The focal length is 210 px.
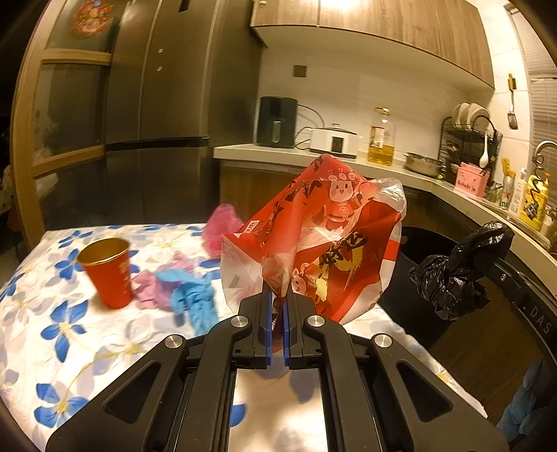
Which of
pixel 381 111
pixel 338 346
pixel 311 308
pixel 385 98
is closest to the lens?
pixel 338 346

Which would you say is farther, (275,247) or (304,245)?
(304,245)

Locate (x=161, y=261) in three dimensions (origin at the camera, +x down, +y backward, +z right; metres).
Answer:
(0.061, -0.337, -0.203)

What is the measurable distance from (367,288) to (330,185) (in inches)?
2.74

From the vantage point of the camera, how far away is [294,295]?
95mm

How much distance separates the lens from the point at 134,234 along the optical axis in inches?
16.12

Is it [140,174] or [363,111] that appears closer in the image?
[140,174]

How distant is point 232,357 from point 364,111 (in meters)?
1.482

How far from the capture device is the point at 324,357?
2.35 inches

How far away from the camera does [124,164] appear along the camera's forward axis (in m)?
0.886

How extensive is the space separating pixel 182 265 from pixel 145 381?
32.3 centimetres

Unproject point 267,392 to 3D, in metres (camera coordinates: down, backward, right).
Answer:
(0.165, -0.168, -0.009)

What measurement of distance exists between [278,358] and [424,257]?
44.0cm

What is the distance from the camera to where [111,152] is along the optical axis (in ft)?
2.894

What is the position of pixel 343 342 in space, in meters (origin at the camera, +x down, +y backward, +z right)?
(0.039, -0.063, 0.023)

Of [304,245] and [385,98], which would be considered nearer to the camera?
[304,245]

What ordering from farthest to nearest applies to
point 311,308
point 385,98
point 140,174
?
1. point 385,98
2. point 140,174
3. point 311,308

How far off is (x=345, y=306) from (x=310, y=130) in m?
1.153

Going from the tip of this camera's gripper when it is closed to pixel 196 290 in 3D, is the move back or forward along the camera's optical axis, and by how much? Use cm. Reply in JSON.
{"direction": "forward", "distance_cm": 10.9}

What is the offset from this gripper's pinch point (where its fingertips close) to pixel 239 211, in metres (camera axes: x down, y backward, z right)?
(-0.110, -0.874, -0.175)

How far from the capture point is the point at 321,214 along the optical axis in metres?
0.128

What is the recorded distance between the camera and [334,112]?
121.1 centimetres

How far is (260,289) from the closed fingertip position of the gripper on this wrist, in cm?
2.2

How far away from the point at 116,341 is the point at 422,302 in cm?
44.4

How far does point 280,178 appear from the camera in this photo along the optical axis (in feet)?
2.969

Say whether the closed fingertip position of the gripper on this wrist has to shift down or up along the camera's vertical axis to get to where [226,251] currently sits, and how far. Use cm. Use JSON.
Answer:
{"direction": "up", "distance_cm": 2.0}

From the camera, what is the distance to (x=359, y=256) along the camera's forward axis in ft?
0.393
